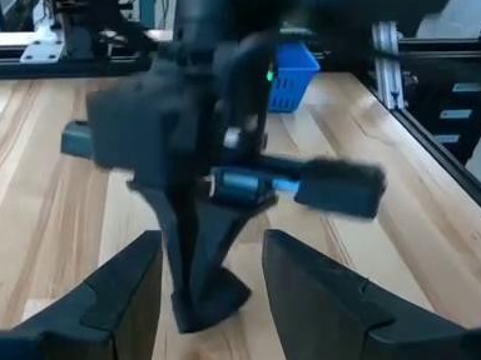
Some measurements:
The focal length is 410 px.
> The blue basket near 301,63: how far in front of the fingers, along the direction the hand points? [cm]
38.1
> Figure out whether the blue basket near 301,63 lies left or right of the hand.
right
